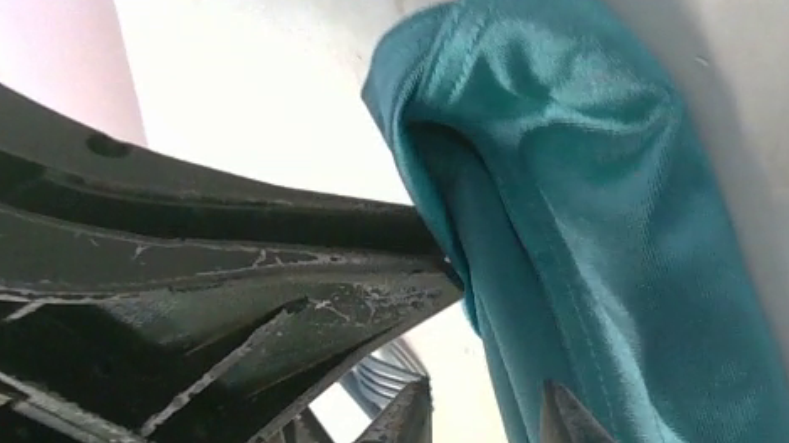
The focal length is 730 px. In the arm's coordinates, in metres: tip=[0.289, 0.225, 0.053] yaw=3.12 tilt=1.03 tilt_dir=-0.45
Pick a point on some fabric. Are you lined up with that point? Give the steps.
Fabric: pixel (518, 93)
Spot straight below the gripper: (600, 349)
Offset right in the picture ≈ -0.023 m
Offset up in the picture ≈ 0.054 m
Picture right, in the arm's axes = (cos(yaw), sin(yaw)) = (cos(3.12), sin(3.12)) = (-1.000, 0.022)
Picture up, in the arm's axes = (-sin(yaw), cos(yaw)) = (-0.022, -1.000)
Move = offset right · picture right + offset up · picture up = -0.023 · (-1.000, 0.022) + 0.054 · (-0.022, -1.000) = (0.022, -0.055) m
New position = tip + move = (0.289, 0.225) + (0.022, -0.055) = (0.311, 0.170) m
Length of the move = √(0.022² + (-0.055)²) = 0.059 m
Lined up (within 0.02 m)? 0.059 ≥ 0.02, so no
